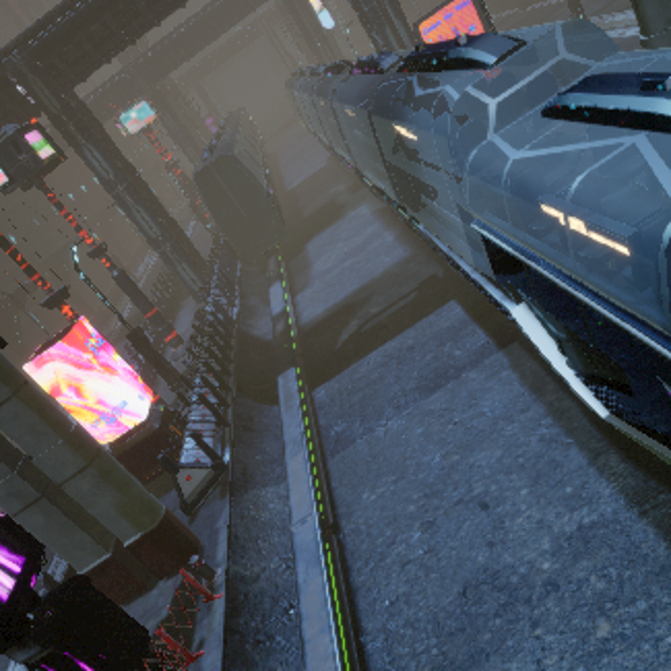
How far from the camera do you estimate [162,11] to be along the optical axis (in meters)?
29.9

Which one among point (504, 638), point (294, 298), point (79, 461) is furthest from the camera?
point (294, 298)

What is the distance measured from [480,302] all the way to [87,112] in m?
22.7

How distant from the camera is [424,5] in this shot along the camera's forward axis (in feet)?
244

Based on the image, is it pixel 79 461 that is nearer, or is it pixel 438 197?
pixel 79 461

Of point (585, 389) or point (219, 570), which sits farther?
point (219, 570)

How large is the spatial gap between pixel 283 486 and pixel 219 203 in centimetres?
2051

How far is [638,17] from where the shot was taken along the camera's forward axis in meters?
11.4

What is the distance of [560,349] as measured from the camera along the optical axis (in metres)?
9.31

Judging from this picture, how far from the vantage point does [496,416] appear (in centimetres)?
1350

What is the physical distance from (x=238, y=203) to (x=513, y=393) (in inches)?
891

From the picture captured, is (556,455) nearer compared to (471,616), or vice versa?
(471,616)

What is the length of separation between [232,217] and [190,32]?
97.4ft

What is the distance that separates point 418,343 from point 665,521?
10153mm

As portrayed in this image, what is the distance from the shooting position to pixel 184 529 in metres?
13.6

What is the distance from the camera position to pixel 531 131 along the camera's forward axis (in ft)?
39.3

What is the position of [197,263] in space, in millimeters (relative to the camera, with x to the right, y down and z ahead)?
(-6607, -3221, 33867)

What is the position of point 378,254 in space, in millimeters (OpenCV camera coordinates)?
(1831, -3006, 27206)

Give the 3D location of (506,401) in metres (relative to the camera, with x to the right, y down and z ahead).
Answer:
(3.66, 1.45, 13.72)

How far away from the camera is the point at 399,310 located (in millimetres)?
21236

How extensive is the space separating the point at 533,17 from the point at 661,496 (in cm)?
4234

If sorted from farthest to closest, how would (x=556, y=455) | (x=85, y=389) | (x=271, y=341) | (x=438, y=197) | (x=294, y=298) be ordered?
(x=85, y=389), (x=294, y=298), (x=271, y=341), (x=438, y=197), (x=556, y=455)

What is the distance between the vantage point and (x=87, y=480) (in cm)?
1254
